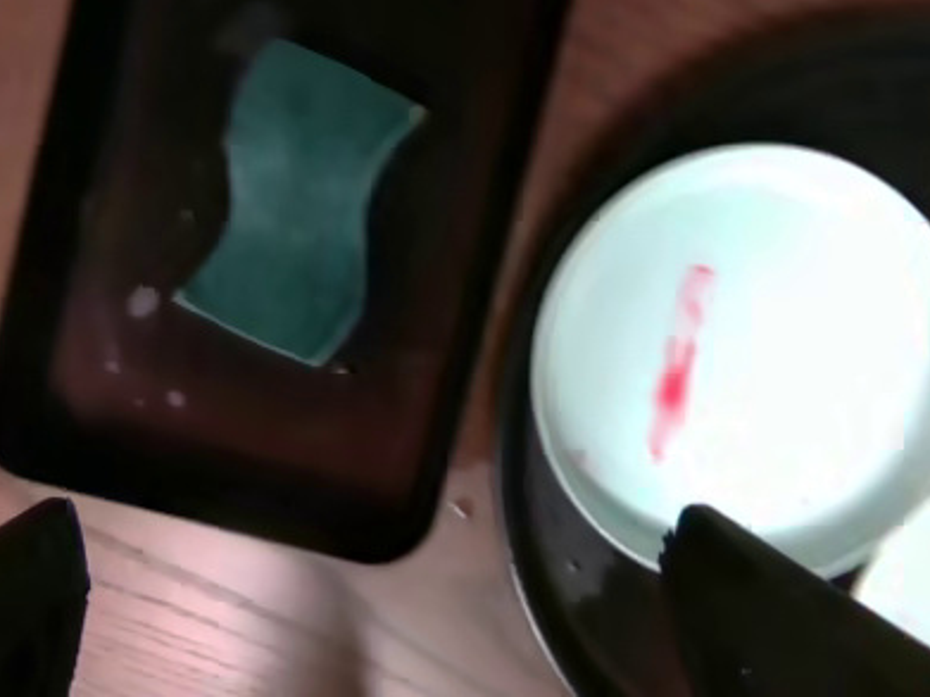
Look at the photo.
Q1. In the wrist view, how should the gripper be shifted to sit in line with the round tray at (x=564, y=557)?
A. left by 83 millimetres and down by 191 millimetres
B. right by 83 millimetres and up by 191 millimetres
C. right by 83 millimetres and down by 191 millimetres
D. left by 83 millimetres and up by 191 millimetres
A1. C

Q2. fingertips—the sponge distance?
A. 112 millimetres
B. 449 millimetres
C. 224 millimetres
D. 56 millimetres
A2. C

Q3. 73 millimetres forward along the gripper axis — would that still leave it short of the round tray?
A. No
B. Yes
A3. B

